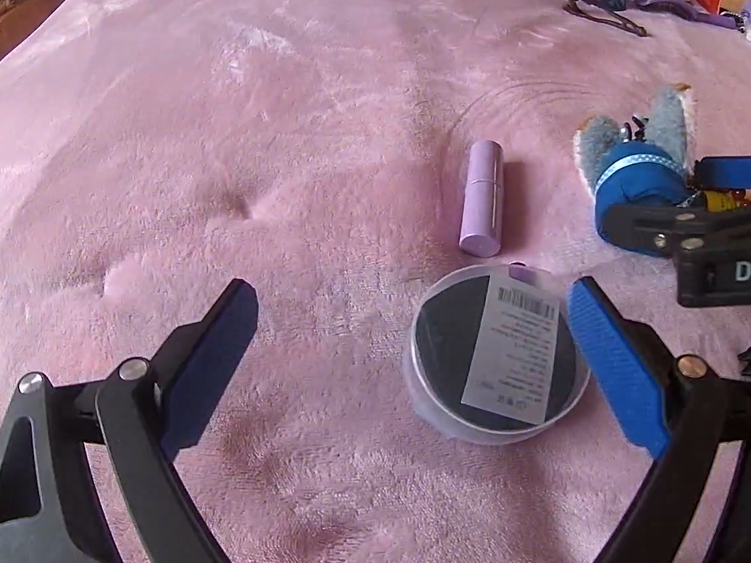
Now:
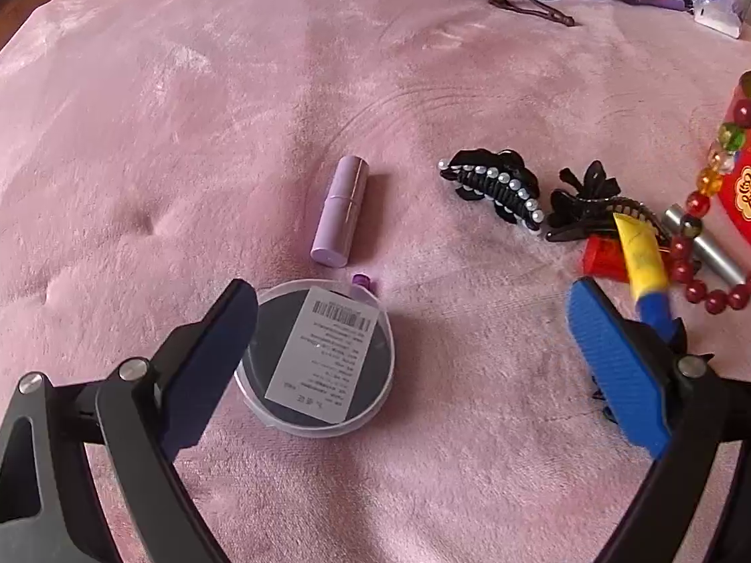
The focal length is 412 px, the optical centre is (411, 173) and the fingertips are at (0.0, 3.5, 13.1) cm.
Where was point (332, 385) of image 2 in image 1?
[529, 381]
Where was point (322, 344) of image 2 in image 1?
[514, 335]
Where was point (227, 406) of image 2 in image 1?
[385, 419]
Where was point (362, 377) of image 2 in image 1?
[555, 370]
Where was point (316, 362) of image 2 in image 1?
[511, 355]
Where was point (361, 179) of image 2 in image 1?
[500, 165]
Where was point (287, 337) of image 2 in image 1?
[477, 329]
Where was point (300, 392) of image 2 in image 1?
[499, 391]
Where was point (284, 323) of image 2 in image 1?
[468, 313]
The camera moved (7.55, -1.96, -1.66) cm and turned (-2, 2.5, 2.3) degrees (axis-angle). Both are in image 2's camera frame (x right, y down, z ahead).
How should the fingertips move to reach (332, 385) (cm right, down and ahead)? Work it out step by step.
Same point in image 1: (529, 381)
Lens distortion: too large to triangulate
Depth: about 15.7 cm
Right of the camera: about -3.4 cm
Down from the camera: about 9.1 cm
From the fingertips = (right, down, depth) - fingertips = (-3.4, 9.1, 15.7) - (0.0, 3.5, 13.1) = (-3.4, 5.6, 2.6) cm
Between the fingers? no
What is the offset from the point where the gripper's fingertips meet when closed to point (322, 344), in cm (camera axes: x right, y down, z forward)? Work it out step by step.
Same point in image 1: (514, 335)
Lens distortion: too large to triangulate
Depth: about 16.9 cm
Right of the camera: about -3.9 cm
Down from the camera: about 7.6 cm
From the fingertips = (right, down, depth) - fingertips = (-3.9, 7.6, 16.9) - (0.0, 3.5, 13.1) = (-3.9, 4.1, 3.8) cm
Between the fingers? no
